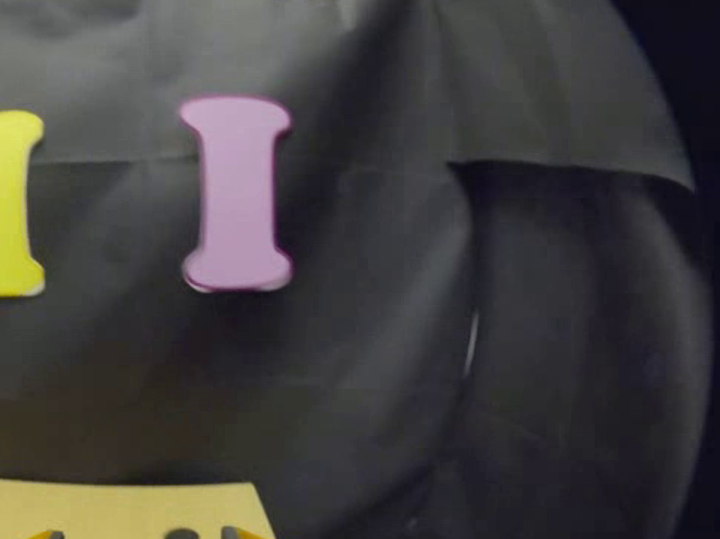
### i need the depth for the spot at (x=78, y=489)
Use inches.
Roughly 25.9 in

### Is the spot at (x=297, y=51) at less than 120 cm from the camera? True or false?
True

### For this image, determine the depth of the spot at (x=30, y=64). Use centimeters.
Roughly 62.4 cm

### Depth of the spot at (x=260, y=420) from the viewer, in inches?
Roughly 30.8 in

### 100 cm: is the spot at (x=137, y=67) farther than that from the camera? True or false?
False

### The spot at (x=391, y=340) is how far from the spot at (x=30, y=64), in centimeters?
Roughly 80.6 cm

